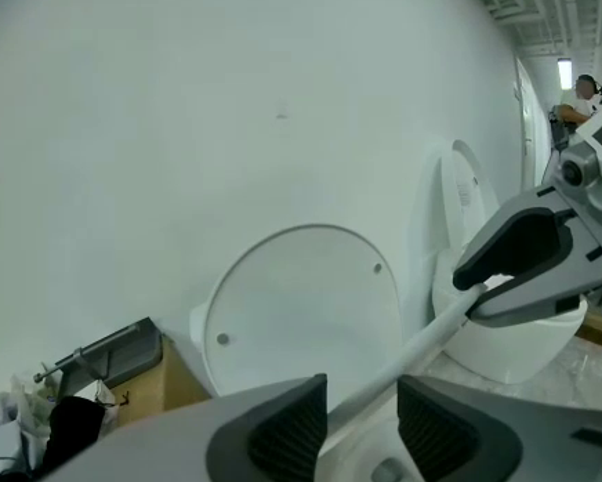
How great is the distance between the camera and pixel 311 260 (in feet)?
1.016

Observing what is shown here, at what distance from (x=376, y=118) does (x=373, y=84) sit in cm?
11.3

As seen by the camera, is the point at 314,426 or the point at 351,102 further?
the point at 351,102

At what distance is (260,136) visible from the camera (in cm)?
47.4

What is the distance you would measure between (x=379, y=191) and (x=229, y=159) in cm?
44.2

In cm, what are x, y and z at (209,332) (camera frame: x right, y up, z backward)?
(-12.3, -11.2, -25.4)

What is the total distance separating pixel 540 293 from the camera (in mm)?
66

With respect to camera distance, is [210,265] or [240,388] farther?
[210,265]

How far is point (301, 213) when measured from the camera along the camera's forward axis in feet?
1.773

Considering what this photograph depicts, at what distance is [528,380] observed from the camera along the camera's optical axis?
1.423 feet

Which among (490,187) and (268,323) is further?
(490,187)

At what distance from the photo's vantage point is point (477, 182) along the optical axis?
769 mm

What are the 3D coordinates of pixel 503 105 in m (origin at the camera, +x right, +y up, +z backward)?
(1.573, 1.252, -1.099)

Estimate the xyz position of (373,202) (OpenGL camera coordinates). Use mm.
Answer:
(225, 128, -635)

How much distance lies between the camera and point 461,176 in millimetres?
734

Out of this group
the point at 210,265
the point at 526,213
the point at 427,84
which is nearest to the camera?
the point at 526,213

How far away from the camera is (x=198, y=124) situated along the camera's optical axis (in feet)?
1.370

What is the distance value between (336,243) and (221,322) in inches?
7.84

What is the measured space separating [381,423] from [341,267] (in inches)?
16.86

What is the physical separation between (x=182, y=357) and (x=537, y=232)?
66.2 centimetres

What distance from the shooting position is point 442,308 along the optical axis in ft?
2.416

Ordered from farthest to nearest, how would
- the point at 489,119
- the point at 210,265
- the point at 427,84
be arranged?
the point at 489,119, the point at 427,84, the point at 210,265

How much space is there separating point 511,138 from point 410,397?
8.031 feet
